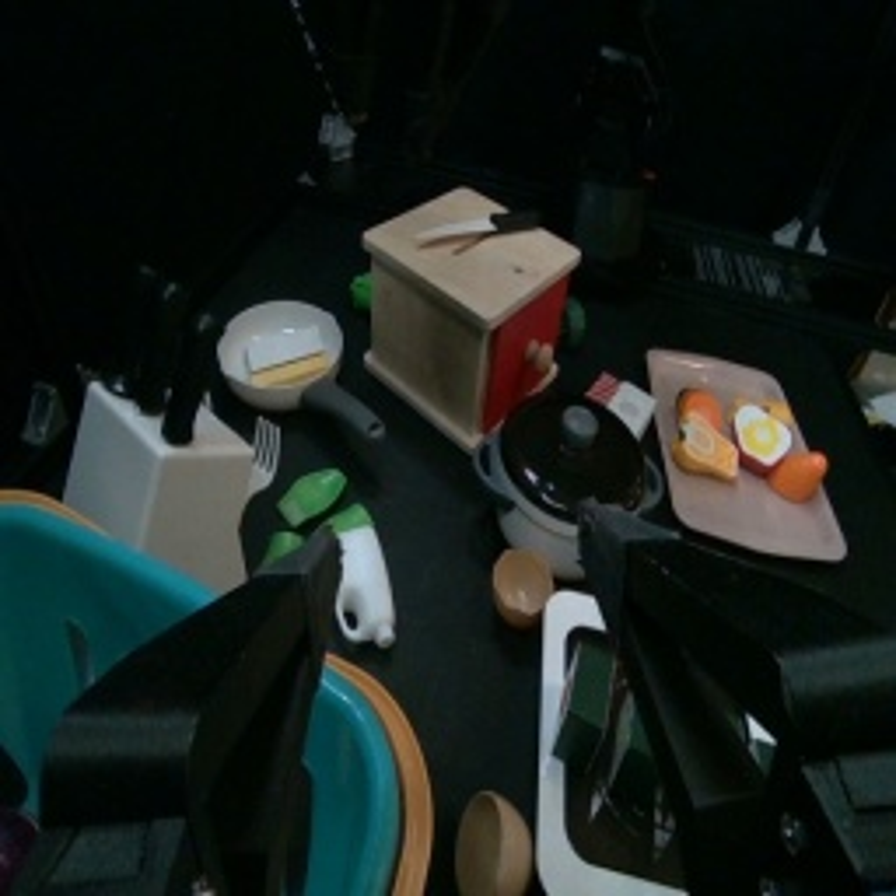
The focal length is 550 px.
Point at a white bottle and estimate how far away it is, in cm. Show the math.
Location: (365, 610)
Edges: (357, 505), (367, 637)
Size in the image = sqrt((367 - 357)^2 + (637 - 505)^2) = 132 px
Real size ≈ 9.0 cm
Depth = focal length * real size / size in the image = 550 * 9.0 / 132 = 37.5 cm
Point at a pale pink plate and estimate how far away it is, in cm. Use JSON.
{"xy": [743, 512], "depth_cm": 46.6}
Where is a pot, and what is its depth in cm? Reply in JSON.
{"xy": [551, 453], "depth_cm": 39.3}
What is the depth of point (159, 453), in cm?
26.9
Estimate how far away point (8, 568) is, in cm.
26.7
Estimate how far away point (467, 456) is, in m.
0.48
